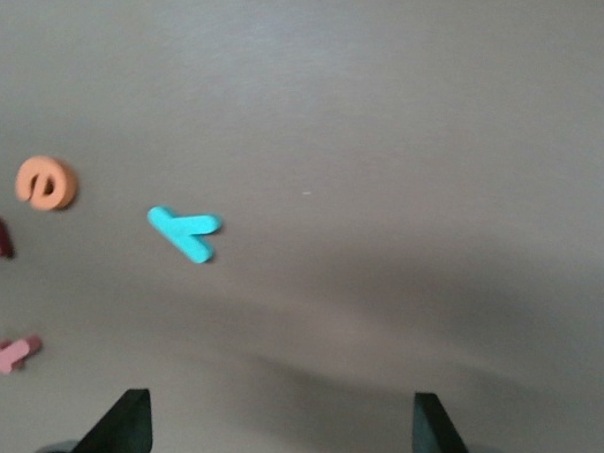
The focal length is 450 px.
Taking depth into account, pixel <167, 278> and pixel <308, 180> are 8.7cm apart.
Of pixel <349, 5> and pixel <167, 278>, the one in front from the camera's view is pixel <349, 5>.
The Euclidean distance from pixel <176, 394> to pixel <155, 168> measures 11.8cm.
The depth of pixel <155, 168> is 21.9cm.
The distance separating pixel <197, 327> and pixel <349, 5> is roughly 16.9cm.
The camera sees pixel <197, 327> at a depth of 22.8cm.
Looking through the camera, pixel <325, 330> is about 21.8cm away.
